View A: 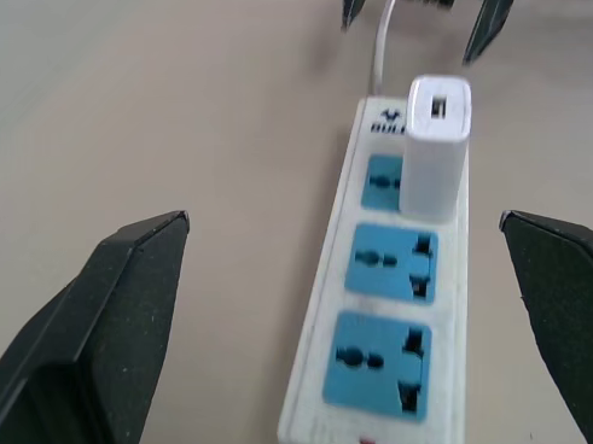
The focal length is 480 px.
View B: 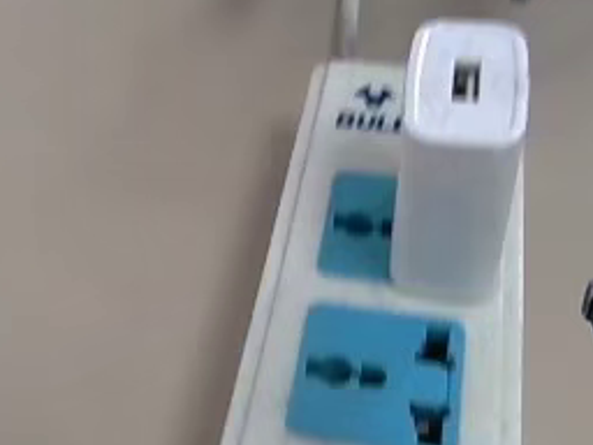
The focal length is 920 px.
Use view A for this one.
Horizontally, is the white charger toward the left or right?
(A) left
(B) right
B
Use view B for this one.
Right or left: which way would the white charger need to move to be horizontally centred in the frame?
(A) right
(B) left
B
